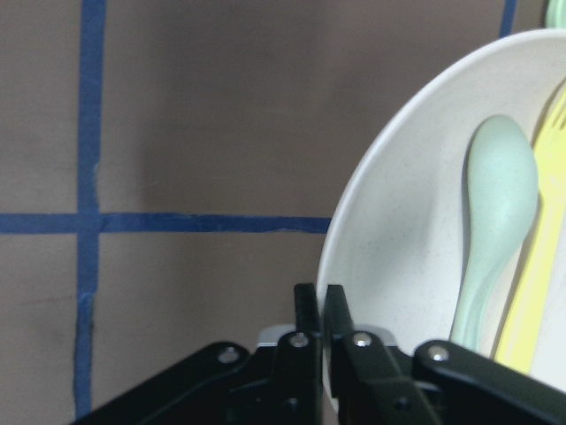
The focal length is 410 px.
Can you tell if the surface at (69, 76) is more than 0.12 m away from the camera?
yes
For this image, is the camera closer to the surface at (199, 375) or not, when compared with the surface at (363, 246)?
yes
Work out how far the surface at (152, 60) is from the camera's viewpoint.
0.200 m
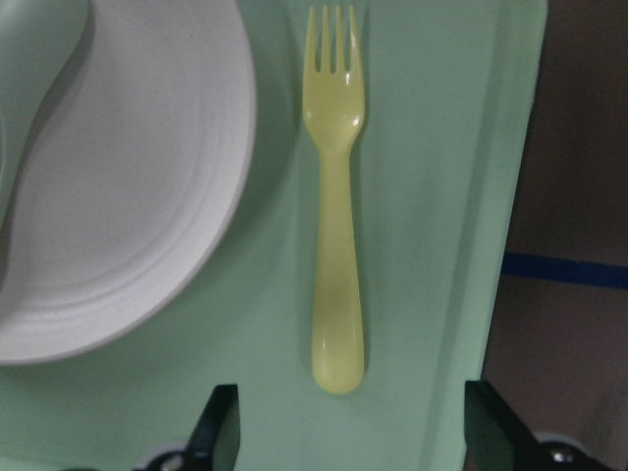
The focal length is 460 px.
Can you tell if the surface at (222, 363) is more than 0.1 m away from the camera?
yes
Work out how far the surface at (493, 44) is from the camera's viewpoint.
0.189 m
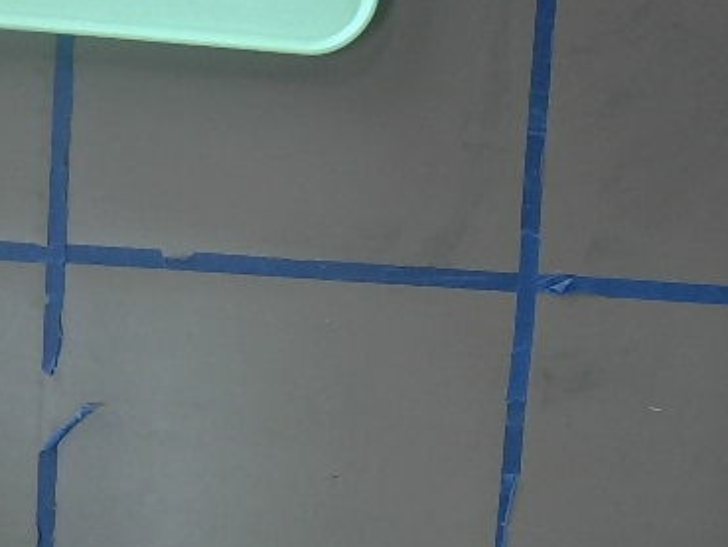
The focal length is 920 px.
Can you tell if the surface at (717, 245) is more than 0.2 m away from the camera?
yes
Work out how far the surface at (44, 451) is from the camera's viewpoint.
0.487 m
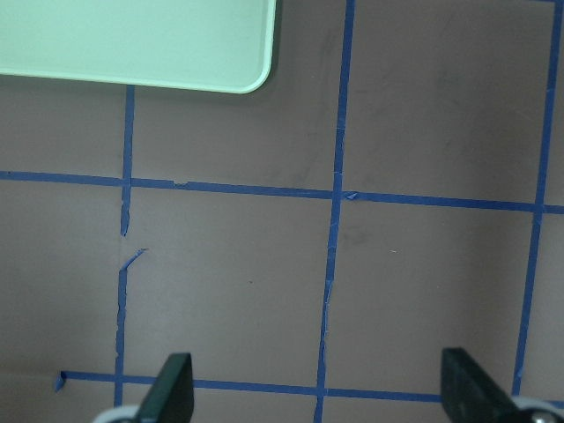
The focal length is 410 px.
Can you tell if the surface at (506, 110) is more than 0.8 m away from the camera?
no
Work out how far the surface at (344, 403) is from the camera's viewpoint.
0.500 m
